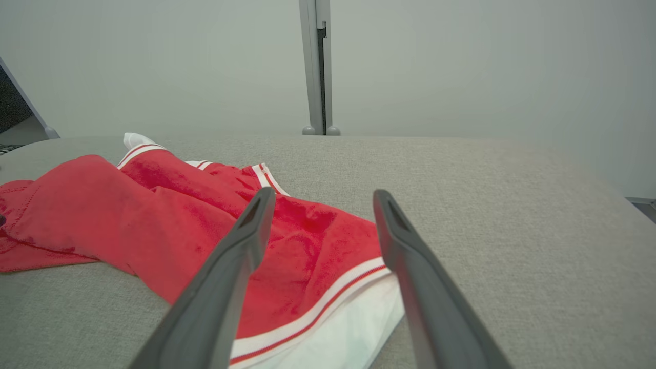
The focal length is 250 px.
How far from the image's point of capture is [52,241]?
0.215 m

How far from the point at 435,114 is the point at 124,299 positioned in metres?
0.689

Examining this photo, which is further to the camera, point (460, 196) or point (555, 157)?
point (555, 157)

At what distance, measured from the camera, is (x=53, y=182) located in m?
0.240

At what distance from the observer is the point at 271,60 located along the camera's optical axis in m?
0.629

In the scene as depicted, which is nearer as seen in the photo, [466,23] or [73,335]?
[73,335]

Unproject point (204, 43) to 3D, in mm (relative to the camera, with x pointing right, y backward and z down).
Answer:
(-309, -627, -348)

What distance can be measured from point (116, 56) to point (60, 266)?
708 millimetres

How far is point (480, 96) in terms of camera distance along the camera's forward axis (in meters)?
0.602

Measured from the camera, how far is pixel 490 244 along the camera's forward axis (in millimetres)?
227

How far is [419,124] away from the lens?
0.670m

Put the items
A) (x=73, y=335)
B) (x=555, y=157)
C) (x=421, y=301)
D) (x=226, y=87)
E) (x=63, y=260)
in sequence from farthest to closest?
(x=226, y=87)
(x=555, y=157)
(x=63, y=260)
(x=73, y=335)
(x=421, y=301)

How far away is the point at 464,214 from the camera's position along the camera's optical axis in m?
0.257

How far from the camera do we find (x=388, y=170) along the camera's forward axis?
32.3cm

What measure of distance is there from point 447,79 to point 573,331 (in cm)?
56.2

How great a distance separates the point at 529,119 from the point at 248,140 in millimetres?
671

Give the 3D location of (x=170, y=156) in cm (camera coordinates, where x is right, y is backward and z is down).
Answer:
(-16.4, -26.3, -2.7)

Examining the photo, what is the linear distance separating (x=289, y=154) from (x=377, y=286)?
25.0cm

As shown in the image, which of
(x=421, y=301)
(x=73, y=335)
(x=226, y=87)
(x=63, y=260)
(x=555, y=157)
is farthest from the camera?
(x=226, y=87)

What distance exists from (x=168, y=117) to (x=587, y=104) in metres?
1.126

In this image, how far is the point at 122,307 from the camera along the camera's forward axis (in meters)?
0.194

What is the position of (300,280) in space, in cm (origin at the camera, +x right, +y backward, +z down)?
(-1.9, -18.1, 7.1)
